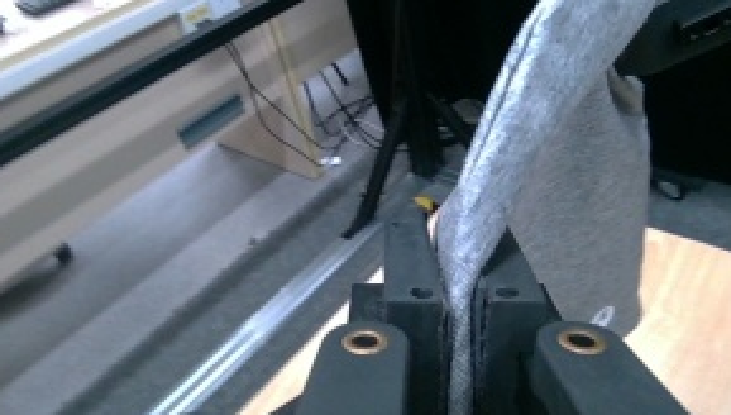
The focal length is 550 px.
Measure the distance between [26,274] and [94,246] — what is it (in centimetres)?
21.3

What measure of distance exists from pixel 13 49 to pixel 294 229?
2.681 feet

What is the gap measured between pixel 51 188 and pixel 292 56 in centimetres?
74.8

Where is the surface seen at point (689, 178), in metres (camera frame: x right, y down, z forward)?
(0.859, -0.077, 1.421)

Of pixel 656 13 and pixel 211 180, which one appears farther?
pixel 211 180

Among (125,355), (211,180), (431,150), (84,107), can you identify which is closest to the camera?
(84,107)

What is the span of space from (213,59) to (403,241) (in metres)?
1.46

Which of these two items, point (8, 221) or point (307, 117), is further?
point (307, 117)

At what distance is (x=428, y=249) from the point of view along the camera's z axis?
9.5 cm

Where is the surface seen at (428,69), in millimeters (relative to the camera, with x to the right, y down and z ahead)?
(177, -381, 1526)

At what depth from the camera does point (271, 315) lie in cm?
140.9

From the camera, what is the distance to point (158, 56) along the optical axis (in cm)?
99.5

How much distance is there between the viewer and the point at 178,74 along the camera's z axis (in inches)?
54.64

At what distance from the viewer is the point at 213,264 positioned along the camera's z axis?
1.60 metres

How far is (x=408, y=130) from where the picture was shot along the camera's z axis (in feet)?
5.37

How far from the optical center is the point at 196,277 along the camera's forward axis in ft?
5.16

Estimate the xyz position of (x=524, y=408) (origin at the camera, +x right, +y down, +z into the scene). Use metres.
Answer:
(0.022, 0.028, 0.075)

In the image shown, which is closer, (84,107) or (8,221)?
(84,107)

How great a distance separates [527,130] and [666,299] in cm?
51.8

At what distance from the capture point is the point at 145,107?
135.2 cm

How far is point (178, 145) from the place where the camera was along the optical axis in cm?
145.3

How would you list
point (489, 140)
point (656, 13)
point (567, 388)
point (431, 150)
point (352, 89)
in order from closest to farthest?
point (567, 388) → point (489, 140) → point (656, 13) → point (431, 150) → point (352, 89)

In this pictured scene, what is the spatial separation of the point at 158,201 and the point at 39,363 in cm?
65.2
